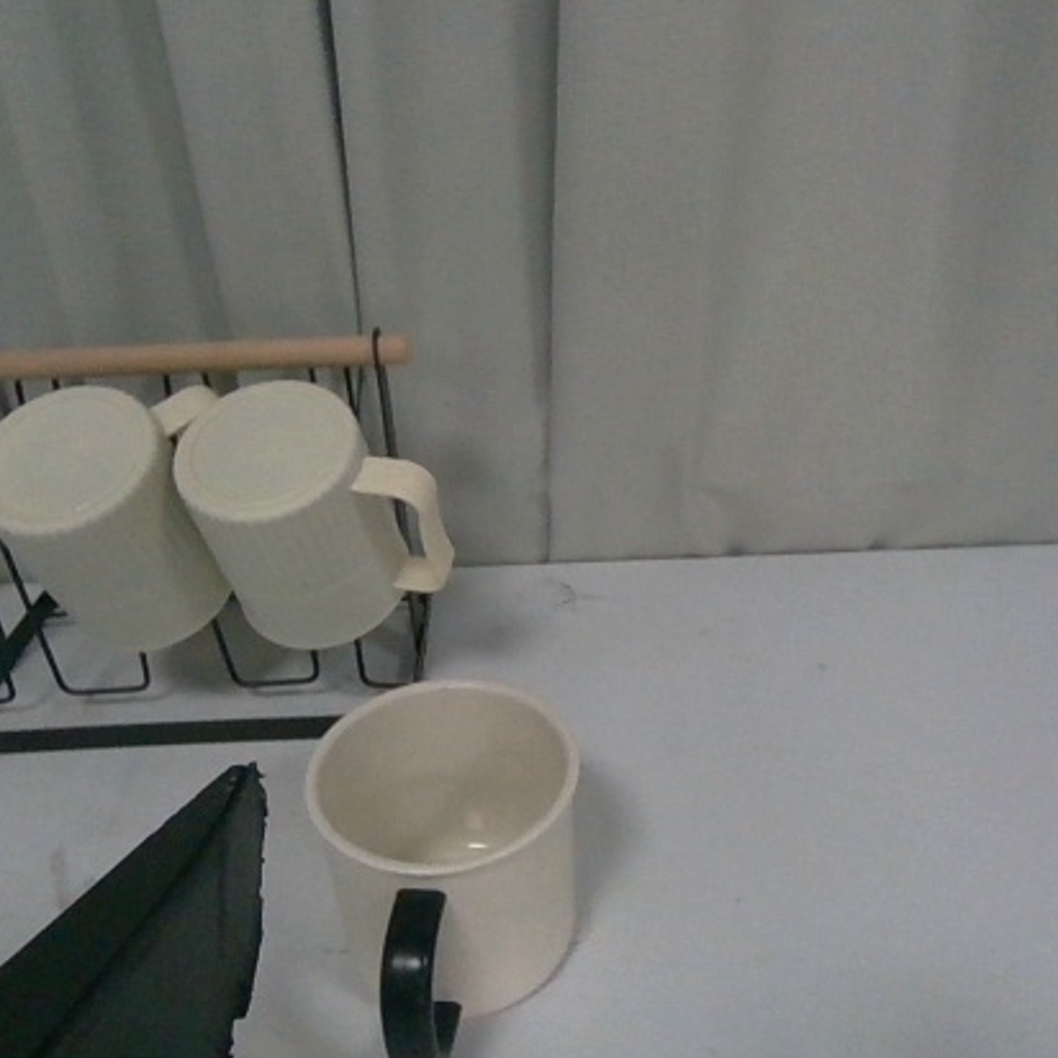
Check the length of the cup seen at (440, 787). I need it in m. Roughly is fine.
Around 0.12m.
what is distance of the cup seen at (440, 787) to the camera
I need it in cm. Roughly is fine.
Around 42cm.
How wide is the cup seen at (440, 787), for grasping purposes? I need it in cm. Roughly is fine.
Around 8cm.
